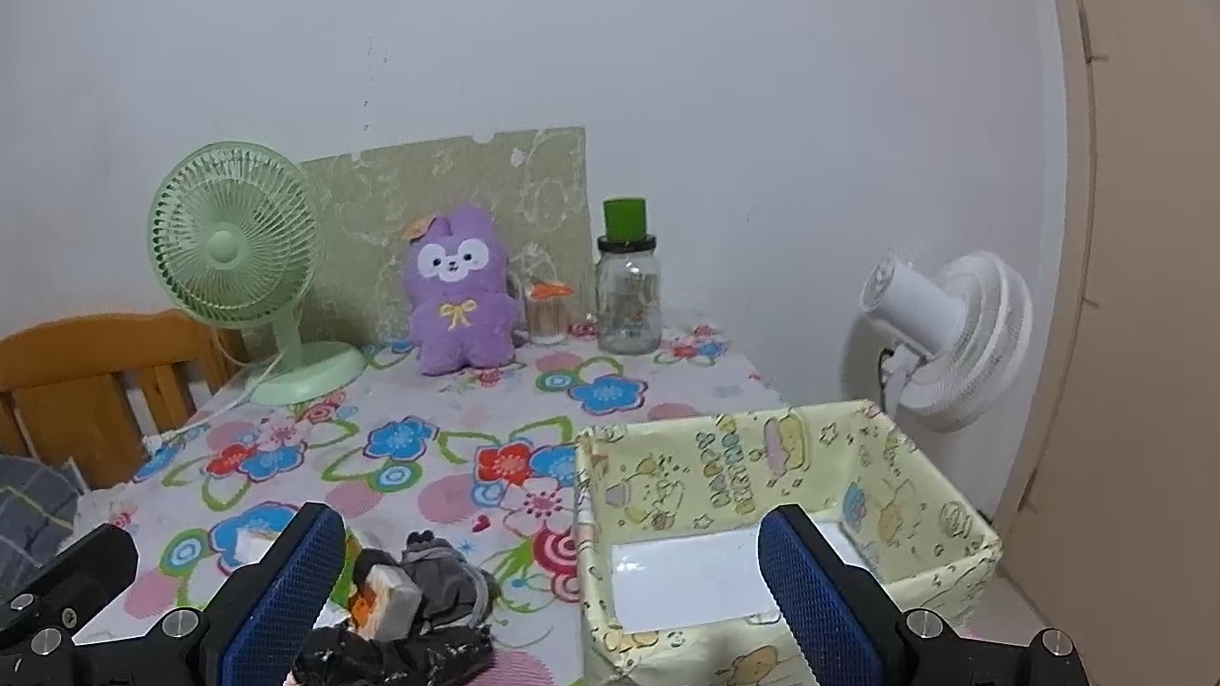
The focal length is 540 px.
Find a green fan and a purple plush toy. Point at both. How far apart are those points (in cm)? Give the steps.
Green fan: pixel (237, 212), depth: about 48.6 cm
Purple plush toy: pixel (455, 272), depth: about 65.0 cm
Gap across the image: about 22.1 cm
Depth gap = 65.0 - 48.6 = 16.4 cm
Distance = sqrt(gap across the image^2 + depth gap^2) = sqrt(22.1^2 + 16.4^2) = 27.5 cm
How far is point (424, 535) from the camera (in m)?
0.333
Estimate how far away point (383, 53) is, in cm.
62.9
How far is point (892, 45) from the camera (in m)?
0.642
